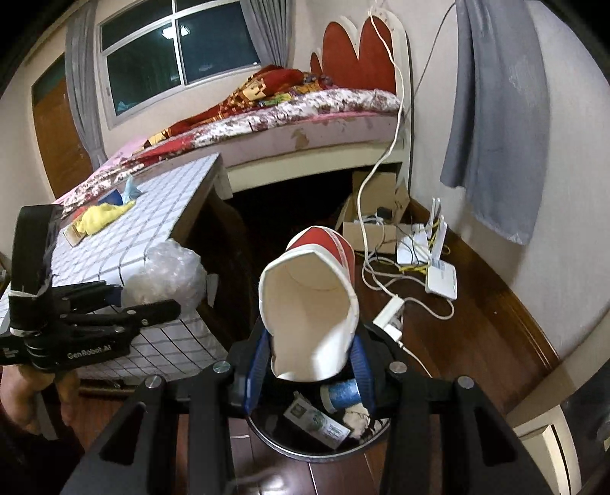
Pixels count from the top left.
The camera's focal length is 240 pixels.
Next: the bin located at 324,446 or the spot at 426,270, which is closer to the camera? Reply in plain English.
Between the bin located at 324,446 and the spot at 426,270, the one closer to the camera is the bin located at 324,446.
Which is nearest the camera out of the spot at 198,276 and the spot at 482,402? Reply in plain English.
The nearer to the camera, of the spot at 198,276 and the spot at 482,402, is the spot at 482,402.
I wonder if the spot at 481,206 is further away from the camera than the spot at 238,314. True or false?
false
How far into the scene is the spot at 455,228, counting from the camera? Roughly is fine. Reply in plain English.
From the look of it, the spot at 455,228 is 746 millimeters from the camera.
How far off is the spot at 320,87 from whoever took this picture? Roughly is fine. Reply in plain English.
The camera depth at the spot at 320,87 is 1203 millimeters.
